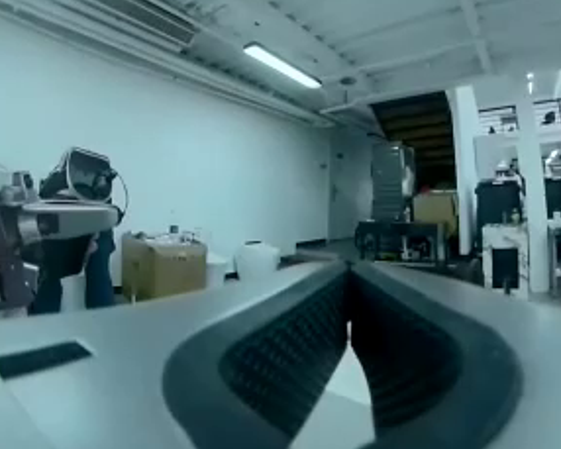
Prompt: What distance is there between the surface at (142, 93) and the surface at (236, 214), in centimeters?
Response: 209.6 cm

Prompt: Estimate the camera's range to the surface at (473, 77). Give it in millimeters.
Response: 2869 mm

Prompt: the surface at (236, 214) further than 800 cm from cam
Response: no

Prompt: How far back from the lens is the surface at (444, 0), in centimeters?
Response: 179.8 cm

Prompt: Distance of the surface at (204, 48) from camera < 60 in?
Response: no

